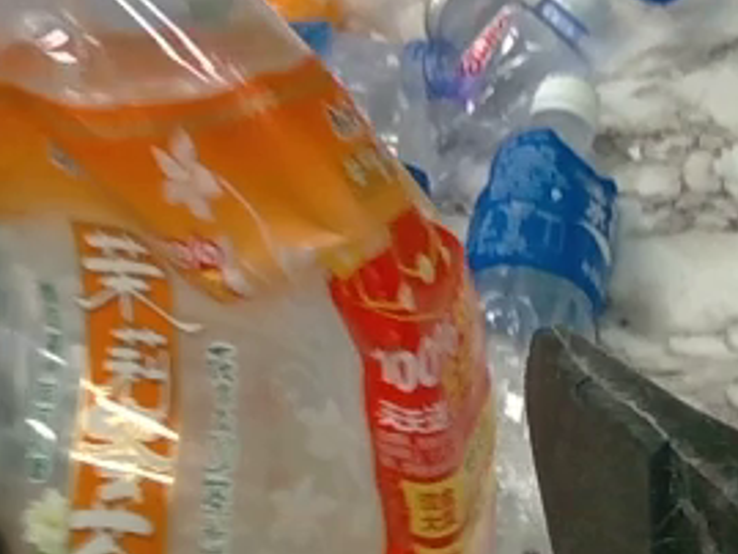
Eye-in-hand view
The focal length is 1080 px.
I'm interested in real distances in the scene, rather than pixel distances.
Prompt: how far between the spot at (684, 31) and the spot at (286, 333)
Reply in plain English.
Response: The 3D distance between the spot at (684, 31) and the spot at (286, 333) comes to 42.0 cm.

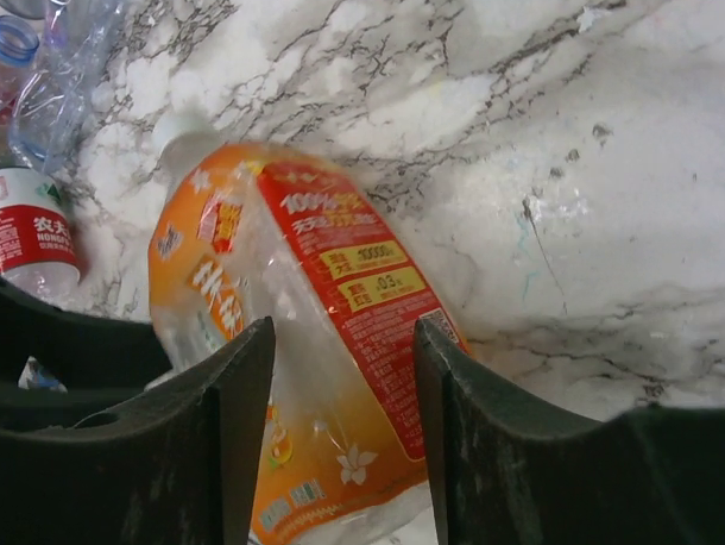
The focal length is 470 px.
Prompt: how far between the spot at (695, 35) and the spot at (542, 488)
Reply in plain English.
Response: The 3D distance between the spot at (695, 35) and the spot at (542, 488) comes to 14.9 cm.

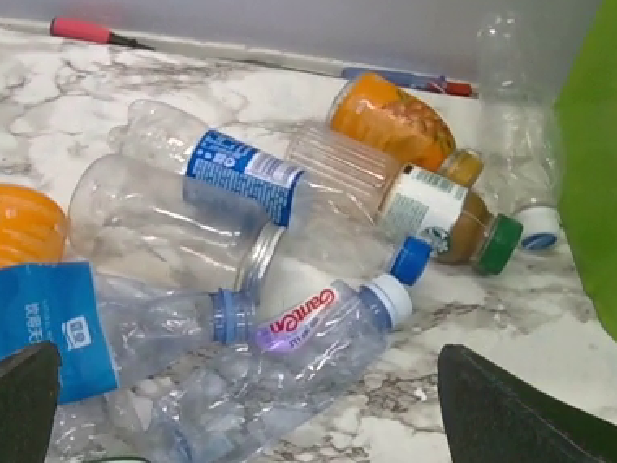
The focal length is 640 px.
Prompt: how far between the spot at (476, 327) and the spot at (572, 325)
Reply in plain English.
Response: The 3D distance between the spot at (476, 327) and the spot at (572, 325) comes to 7.0 cm.

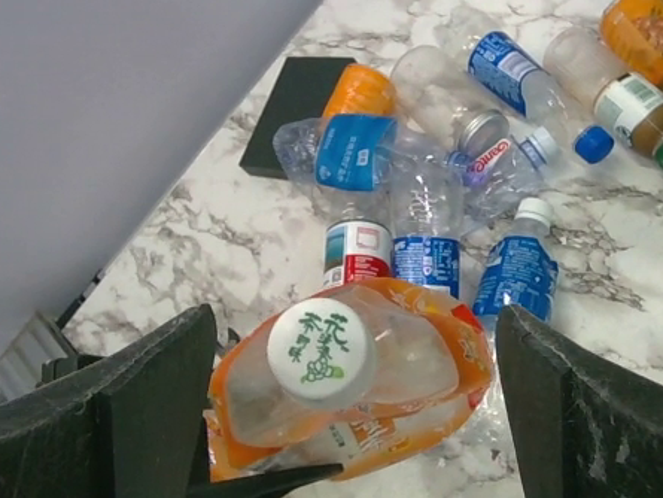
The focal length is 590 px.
Prompt: how far between the spot at (245, 315) and the spot at (325, 133)
Reply in plain English.
Response: The 3D distance between the spot at (245, 315) and the spot at (325, 133) comes to 21.3 cm.

